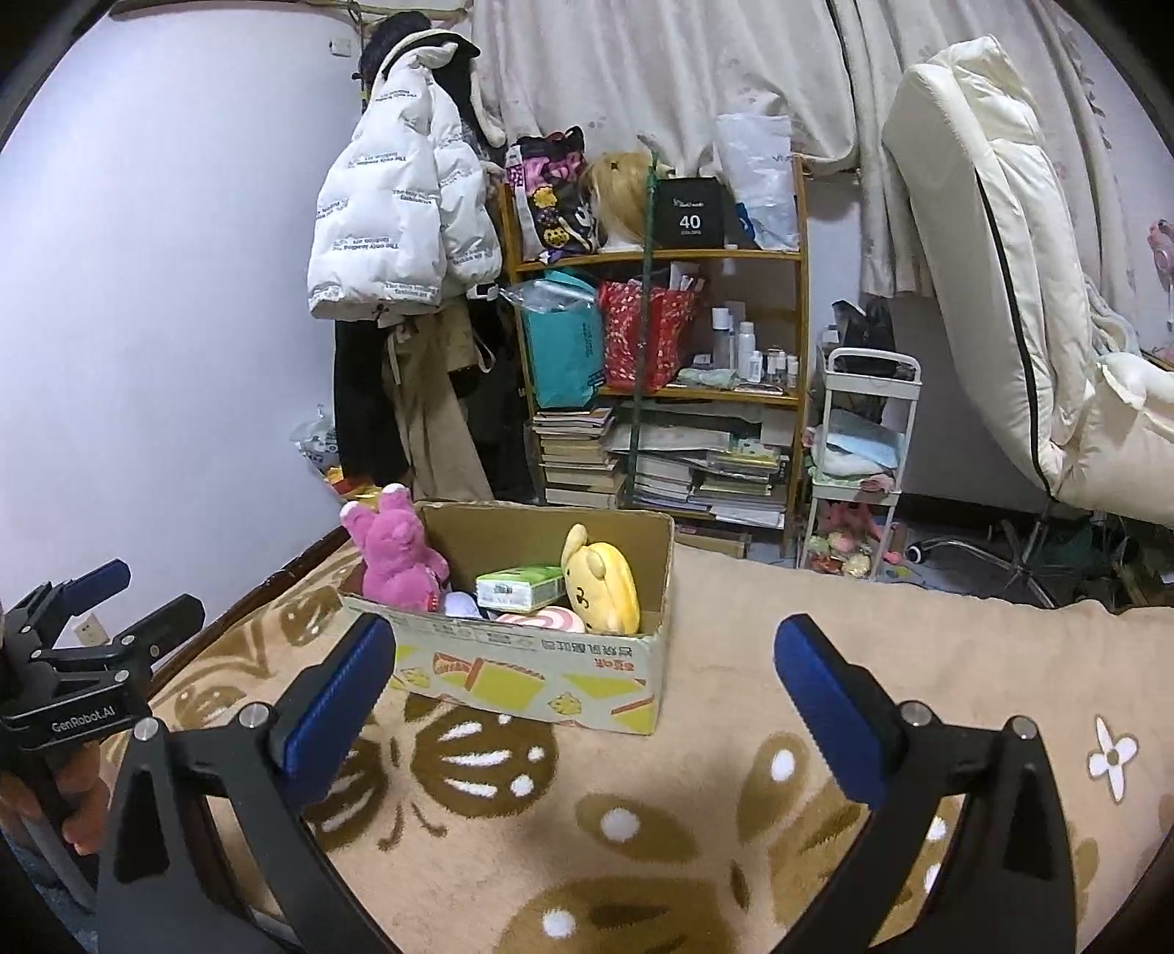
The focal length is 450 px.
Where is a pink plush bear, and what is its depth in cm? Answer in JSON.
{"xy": [405, 574], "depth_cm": 33.4}
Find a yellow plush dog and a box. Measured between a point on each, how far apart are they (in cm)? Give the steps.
Yellow plush dog: pixel (601, 588), depth ≈ 35.7 cm
Box: pixel (585, 680), depth ≈ 28.2 cm
Gap across the image ≈ 4.9 cm
Depth gap = 35.7 - 28.2 = 7.5 cm
Distance = √(gap across the image² + depth gap²) = √(4.9² + 7.5²) = 9.0 cm
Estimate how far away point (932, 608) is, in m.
0.366
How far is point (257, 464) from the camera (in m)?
1.036
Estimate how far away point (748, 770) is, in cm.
26.9
